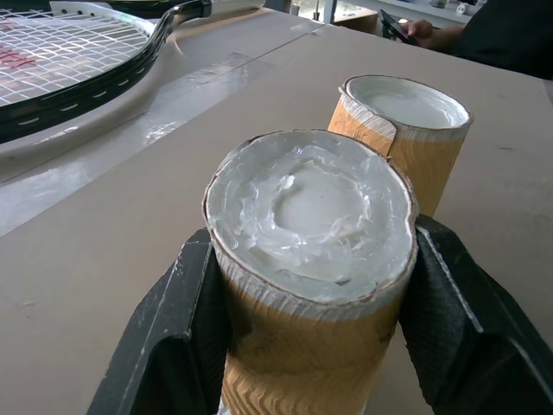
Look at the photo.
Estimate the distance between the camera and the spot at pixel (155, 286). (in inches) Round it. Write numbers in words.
three inches
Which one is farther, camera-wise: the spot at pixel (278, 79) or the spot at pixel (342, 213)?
the spot at pixel (278, 79)
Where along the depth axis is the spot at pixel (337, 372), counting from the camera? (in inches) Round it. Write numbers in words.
three inches
